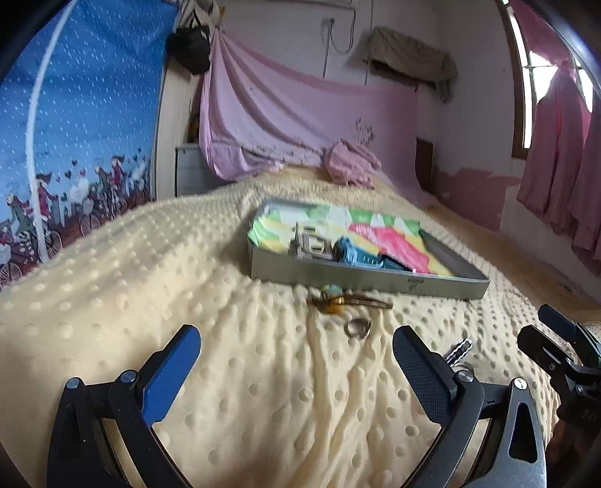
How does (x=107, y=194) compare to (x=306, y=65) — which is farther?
(x=306, y=65)

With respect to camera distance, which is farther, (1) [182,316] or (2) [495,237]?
(2) [495,237]

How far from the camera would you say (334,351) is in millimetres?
158

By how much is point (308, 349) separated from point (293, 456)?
79 mm

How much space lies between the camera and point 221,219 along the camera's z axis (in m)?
0.33

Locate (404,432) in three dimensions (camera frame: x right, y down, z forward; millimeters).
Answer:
(71, 112, 108)

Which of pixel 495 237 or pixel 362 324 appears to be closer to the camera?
pixel 362 324

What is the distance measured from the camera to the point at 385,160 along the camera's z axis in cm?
157.0

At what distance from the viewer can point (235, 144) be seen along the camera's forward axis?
1210 mm

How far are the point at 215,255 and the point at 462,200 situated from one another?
1.71 meters

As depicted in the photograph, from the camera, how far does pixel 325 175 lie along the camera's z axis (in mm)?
1266

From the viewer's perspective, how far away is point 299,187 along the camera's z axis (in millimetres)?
867

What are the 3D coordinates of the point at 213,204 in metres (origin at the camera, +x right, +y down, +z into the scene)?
(-0.163, -0.112, 0.423)

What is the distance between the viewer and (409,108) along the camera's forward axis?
4.710 feet

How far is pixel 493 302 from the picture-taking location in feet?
0.85

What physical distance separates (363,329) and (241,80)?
177.0 centimetres

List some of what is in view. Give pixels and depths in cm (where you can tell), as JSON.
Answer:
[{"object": "ring", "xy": [358, 327]}, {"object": "bumpy blanket", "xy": [157, 270], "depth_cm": 16.7}, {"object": "tray", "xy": [370, 277], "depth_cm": 23.1}]

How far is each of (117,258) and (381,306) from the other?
0.25 meters
